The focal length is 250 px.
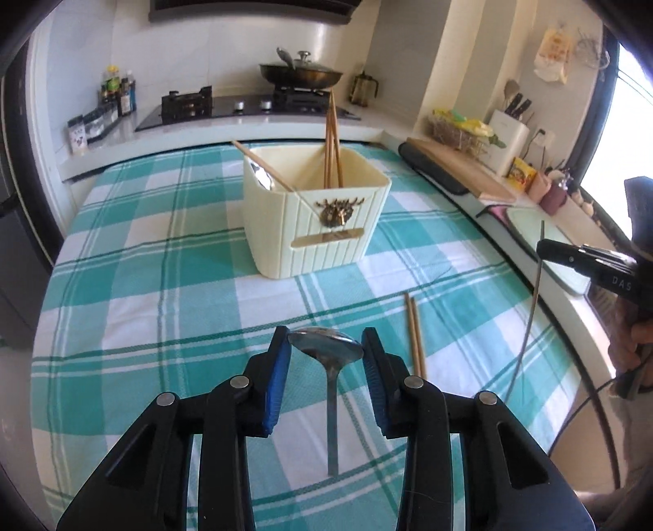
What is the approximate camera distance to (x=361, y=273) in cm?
34.9

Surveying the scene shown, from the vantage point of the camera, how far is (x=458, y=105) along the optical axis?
80.6 centimetres

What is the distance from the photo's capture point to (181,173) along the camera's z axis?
1.505 ft

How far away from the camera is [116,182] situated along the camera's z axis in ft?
1.343

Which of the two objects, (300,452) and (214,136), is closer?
(300,452)

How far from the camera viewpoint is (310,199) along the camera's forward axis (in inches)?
9.51

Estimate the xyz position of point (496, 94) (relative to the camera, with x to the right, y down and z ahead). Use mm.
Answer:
(695, -708, 645)

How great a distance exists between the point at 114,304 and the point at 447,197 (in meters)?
0.731

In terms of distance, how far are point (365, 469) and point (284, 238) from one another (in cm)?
24.9

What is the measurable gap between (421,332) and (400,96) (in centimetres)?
104.2

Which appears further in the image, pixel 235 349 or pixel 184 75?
pixel 184 75

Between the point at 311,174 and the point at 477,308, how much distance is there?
32.7 cm

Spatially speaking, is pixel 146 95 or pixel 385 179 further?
pixel 146 95

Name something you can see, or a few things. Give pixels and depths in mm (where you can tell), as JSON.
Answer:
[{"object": "steel spoon", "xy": [332, 380]}, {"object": "cream ribbed utensil holder", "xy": [322, 228], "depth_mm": 279}]

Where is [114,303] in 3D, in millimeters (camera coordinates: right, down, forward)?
(-266, 42, 235)

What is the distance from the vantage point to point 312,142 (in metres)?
0.687

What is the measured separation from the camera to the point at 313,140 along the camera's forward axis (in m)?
0.685

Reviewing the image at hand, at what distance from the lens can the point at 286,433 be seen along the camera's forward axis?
194 millimetres
